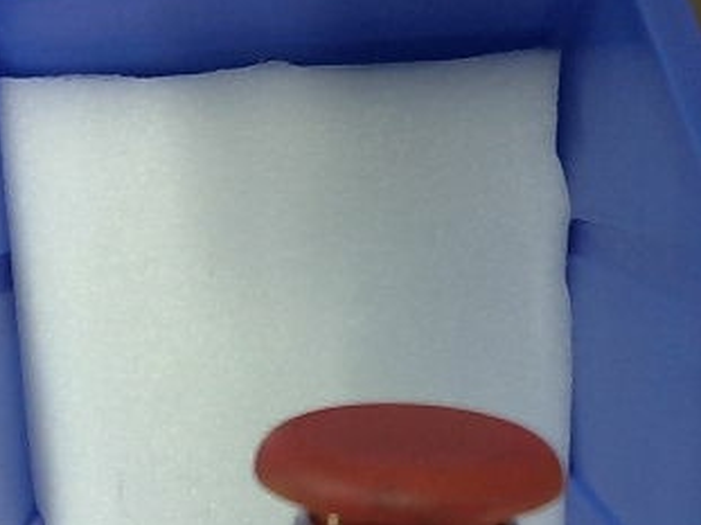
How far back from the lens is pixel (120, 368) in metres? 0.321 meters
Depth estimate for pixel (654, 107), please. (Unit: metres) 0.259 meters
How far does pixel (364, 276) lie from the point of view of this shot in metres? 0.323 meters
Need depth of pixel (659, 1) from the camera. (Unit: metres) 0.269 meters
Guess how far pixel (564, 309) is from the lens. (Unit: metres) 0.327 meters
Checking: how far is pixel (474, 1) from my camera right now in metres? 0.300 meters
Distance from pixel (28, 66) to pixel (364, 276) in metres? 0.120 meters
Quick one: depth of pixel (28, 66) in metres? 0.314 meters
